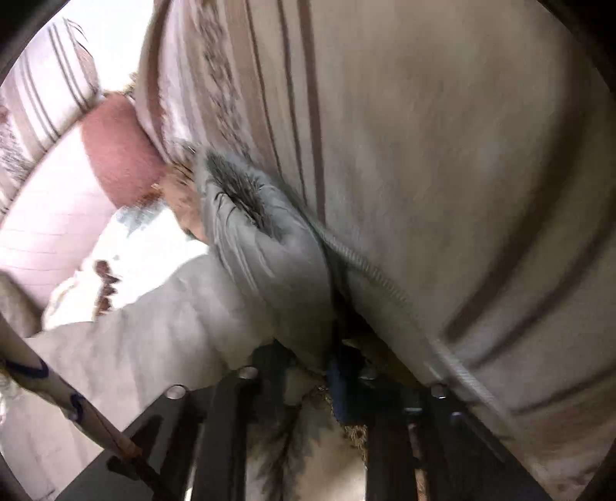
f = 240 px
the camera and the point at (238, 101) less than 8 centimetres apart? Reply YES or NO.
NO

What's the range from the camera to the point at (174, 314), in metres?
0.145

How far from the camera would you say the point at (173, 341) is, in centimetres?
13.4

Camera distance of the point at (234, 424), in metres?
0.054

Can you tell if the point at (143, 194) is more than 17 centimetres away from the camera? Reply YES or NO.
YES

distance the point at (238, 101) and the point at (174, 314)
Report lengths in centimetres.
14.2

